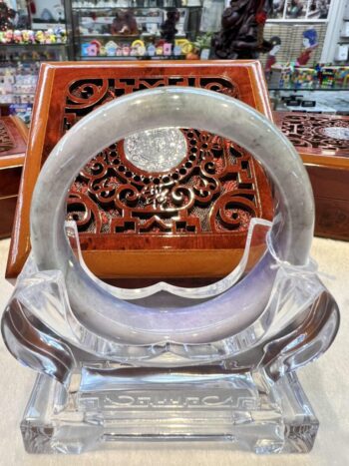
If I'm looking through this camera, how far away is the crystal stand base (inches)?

7.1

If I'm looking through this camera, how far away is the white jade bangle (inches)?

5.9

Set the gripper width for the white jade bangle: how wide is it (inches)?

2.7

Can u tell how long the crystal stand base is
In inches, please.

3.2

